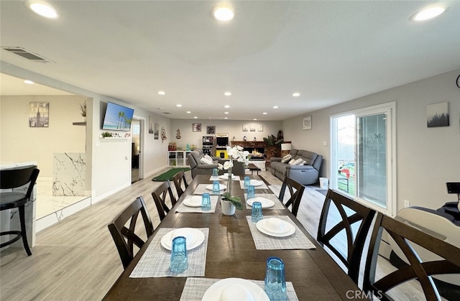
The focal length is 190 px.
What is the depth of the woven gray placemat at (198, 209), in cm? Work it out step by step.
Opposite edges: (176, 207), (216, 207)
Actual size ≈ 32.9 cm
Apparent size = 216 - 176 = 40 px
Depth = focal length × actual size / apparent size = 190 × 32.9 / 40 = 156.3 cm
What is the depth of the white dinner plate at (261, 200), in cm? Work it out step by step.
Opposite edges: (246, 201), (274, 203)
Actual size ≈ 25.6 cm
Apparent size = √((274 - 246)² + (203 - 201)²) = 28 px
Depth = focal length × actual size / apparent size = 190 × 25.6 / 28 = 173.7 cm
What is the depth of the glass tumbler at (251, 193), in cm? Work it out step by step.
Opposite edges: (250, 184), (250, 198)
Actual size ≈ 13.5 cm
Apparent size = 198 - 184 = 14 px
Depth = focal length × actual size / apparent size = 190 × 13.5 / 14 = 183.2 cm
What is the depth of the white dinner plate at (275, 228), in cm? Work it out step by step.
Opposite edges: (255, 223), (295, 232)
Actual size ≈ 25.4 cm
Apparent size = √((295 - 255)² + (232 - 223)²) = 41 px
Depth = focal length × actual size / apparent size = 190 × 25.4 / 41 = 117.7 cm
